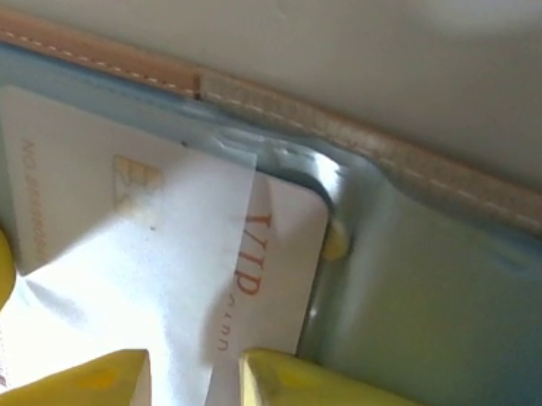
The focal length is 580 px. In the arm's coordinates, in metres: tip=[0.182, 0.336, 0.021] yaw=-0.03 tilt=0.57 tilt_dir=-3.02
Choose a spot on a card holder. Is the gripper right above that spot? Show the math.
Card holder: pixel (494, 303)
Where the gripper would land: (215, 357)
Offset right in the image ≈ 0.036 m
Offset up in the image ≈ 0.031 m
Image right, in the arm's axes = (cos(yaw), sin(yaw)) = (cos(-0.03), sin(-0.03)) = (1.000, -0.030)
Image up, in the arm's axes = (-sin(yaw), cos(yaw)) = (0.030, 1.000)
Move = offset right × image right + offset up × image up = 0.036 × (1.000, -0.030) + 0.031 × (0.030, 1.000) = (0.037, 0.030) m
New position = tip + move = (0.182, 0.336) + (0.037, 0.030) = (0.219, 0.366) m
Length of the move = √(0.037² + 0.030²) = 0.048 m
Lined up (within 0.02 m)? 0.048 ≥ 0.02, so no
